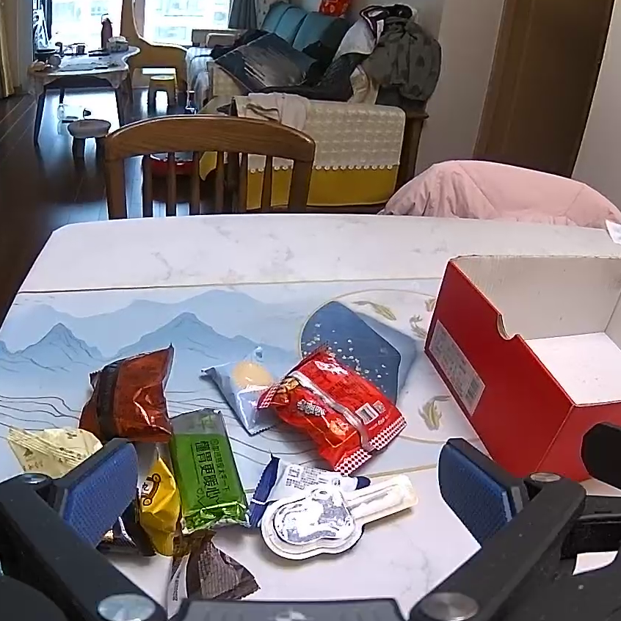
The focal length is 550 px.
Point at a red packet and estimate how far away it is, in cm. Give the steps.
Position in the image: (350, 420)
Edges: (288, 373), (380, 449)
Size in the image = √((380 − 288)² + (449 − 373)²) = 119 px
True size ≈ 9.9 cm
Depth = focal length × true size ÷ size in the image = 550 × 9.9 ÷ 119 = 45.8 cm
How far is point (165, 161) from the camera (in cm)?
262.2
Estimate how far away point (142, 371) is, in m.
0.417
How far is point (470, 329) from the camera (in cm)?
47.7
